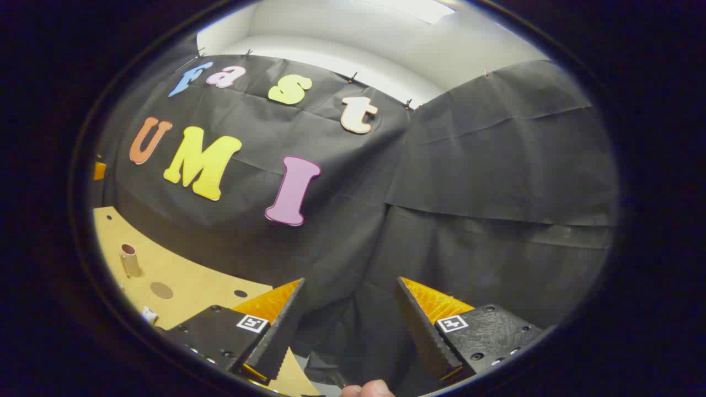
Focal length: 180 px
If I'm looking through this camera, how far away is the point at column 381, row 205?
87.3 centimetres
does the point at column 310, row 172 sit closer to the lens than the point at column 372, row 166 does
yes
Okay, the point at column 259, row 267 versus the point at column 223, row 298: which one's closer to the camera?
the point at column 223, row 298
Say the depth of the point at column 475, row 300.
35.7 centimetres
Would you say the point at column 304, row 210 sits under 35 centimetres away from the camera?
no
